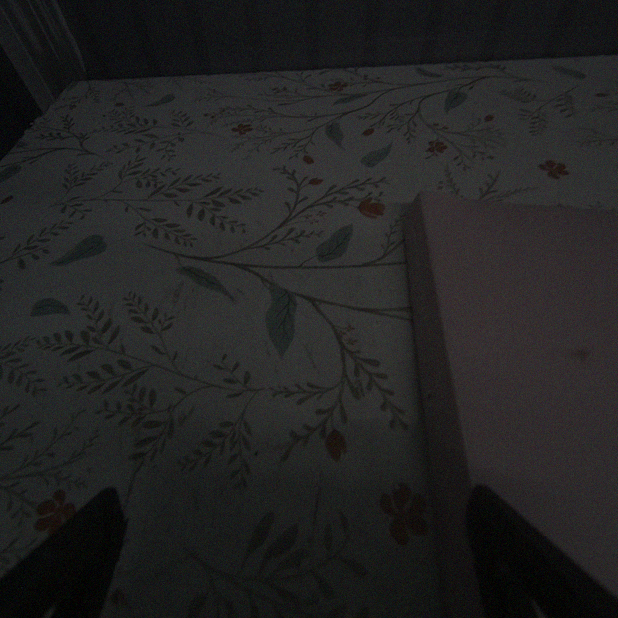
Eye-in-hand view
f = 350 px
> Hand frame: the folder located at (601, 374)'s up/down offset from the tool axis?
Jog 1.1 centimetres up.
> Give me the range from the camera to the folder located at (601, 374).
About 12.5 centimetres.
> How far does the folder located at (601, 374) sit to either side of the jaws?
11.3 centimetres right, more or less.
